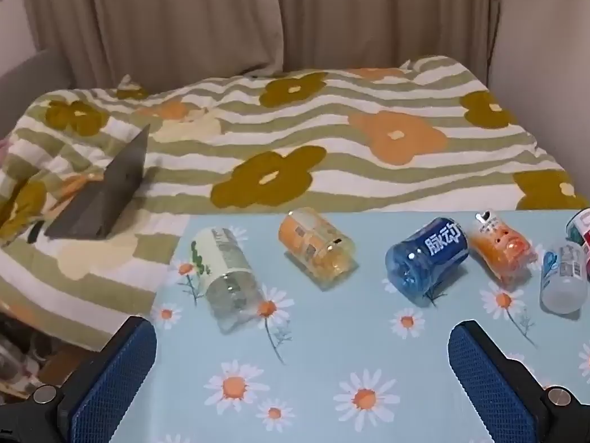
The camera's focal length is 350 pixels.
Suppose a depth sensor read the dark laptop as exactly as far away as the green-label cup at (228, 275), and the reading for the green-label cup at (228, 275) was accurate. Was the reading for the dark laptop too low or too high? Too low.
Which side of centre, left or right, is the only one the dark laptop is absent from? Right.
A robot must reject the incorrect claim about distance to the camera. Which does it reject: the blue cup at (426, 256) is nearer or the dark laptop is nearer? The dark laptop is nearer.
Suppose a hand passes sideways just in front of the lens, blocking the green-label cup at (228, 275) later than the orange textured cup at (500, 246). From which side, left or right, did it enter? Right.
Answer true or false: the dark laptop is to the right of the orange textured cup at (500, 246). False.
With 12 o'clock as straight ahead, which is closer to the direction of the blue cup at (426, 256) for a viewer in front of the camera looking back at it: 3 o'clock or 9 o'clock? 9 o'clock.
